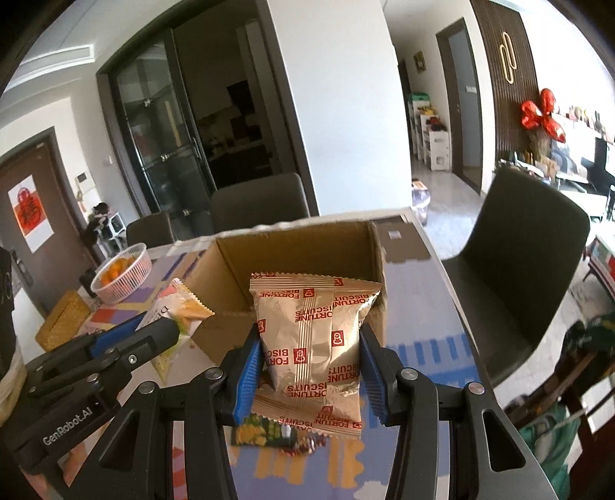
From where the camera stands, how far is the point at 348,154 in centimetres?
122.8

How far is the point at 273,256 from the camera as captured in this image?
1.115 feet

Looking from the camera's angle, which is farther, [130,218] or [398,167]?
[130,218]

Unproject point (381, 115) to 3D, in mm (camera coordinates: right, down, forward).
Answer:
(384, -813, 1060)

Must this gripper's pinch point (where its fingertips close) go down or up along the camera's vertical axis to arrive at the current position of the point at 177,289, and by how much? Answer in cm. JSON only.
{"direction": "up", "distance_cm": 2.0}

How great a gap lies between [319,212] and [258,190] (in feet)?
2.391

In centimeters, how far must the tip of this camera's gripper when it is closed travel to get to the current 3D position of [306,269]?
21.9

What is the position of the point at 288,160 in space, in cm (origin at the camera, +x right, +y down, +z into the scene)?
(-14.8, -68.8, 145.3)

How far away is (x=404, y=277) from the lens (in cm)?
40.7

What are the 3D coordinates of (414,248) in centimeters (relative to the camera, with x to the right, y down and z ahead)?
(21.8, -3.6, 46.7)

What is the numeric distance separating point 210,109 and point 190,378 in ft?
12.761

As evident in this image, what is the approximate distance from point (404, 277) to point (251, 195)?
60.3 centimetres

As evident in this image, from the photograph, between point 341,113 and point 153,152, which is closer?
point 341,113

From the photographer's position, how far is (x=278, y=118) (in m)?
1.265

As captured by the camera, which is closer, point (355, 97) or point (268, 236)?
point (268, 236)

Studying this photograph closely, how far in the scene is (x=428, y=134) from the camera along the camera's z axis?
2.718 metres

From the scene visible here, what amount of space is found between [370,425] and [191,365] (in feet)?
0.970

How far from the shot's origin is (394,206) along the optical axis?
4.556ft

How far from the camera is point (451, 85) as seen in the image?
2.039 metres

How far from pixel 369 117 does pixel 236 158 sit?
2.687 metres

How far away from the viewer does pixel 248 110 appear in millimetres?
2915

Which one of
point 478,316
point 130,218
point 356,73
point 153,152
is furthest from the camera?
point 130,218

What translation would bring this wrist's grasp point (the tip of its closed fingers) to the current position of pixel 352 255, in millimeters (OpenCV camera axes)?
(55, -49, 188)

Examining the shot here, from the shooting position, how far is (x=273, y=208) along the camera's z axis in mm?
788

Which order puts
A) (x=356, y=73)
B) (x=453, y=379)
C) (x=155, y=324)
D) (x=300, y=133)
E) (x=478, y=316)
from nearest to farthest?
(x=155, y=324) → (x=453, y=379) → (x=478, y=316) → (x=356, y=73) → (x=300, y=133)

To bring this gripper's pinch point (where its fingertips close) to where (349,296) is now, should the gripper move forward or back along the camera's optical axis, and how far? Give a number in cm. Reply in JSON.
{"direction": "back", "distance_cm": 2.3}

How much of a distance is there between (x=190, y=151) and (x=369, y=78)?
4.259 ft
